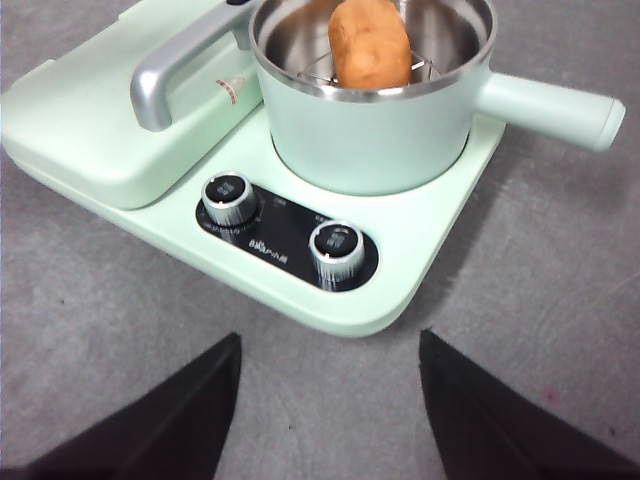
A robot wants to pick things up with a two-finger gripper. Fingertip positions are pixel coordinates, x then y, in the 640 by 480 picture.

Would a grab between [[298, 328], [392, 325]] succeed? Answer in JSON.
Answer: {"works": false, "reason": "misses"}

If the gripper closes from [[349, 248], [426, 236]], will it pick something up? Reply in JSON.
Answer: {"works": false, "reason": "finger_hits_object"}

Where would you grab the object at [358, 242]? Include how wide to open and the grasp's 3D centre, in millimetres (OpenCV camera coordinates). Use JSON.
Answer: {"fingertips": [[295, 258], [379, 253]], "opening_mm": 53, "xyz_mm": [6, 11, 283]}

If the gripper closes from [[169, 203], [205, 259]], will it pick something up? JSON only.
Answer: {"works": false, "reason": "misses"}

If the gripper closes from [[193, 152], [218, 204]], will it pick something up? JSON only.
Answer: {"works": false, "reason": "finger_hits_object"}

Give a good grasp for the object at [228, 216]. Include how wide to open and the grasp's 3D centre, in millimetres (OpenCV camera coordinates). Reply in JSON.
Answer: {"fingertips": [[209, 171], [252, 247]], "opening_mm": 78, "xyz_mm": [-68, -22, 310]}

